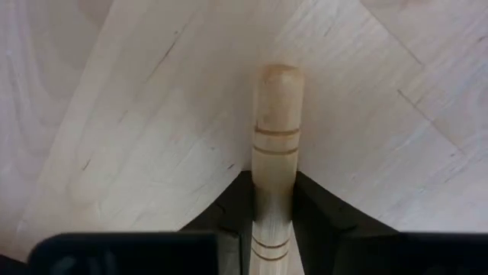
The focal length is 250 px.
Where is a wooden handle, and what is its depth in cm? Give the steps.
Position in the image: (272, 183)
Opposite edges: (252, 168), (296, 171)
Size in the image = √((296 - 252)² + (171 - 168)²) = 44 px
Real size ≈ 1.6 cm
Depth = focal length × real size / size in the image = 250 × 1.6 / 44 = 9.1 cm
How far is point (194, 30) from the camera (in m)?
0.075
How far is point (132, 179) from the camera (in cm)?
10.3
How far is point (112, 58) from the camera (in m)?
0.079
